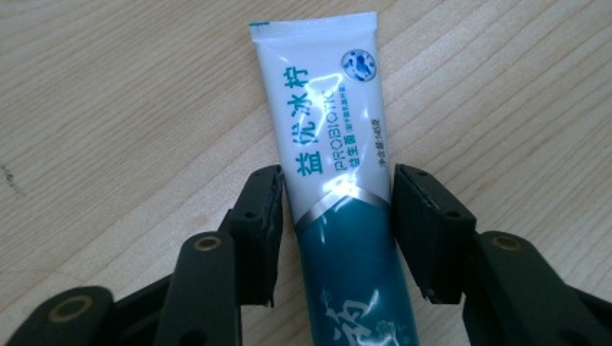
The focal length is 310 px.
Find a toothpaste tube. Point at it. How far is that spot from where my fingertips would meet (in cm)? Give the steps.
Where the fingertips would meet: pixel (332, 193), depth ≈ 11.4 cm
Toothpaste tube: pixel (315, 52), depth ≈ 9.3 cm
Ahead = object depth - fingertip depth = 9.3 - 11.4 = -2.1 cm
Right of the fingertips ≈ -0.7 cm
Down from the fingertips ≈ -4.3 cm
Total distance = sqrt(ahead^2 + right^2 + down^2) = sqrt((-2.1)^2 + (-0.7)^2 + (-4.3)^2) = 4.8 cm
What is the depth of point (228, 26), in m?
0.125
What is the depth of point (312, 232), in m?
0.084
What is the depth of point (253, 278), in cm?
7.4
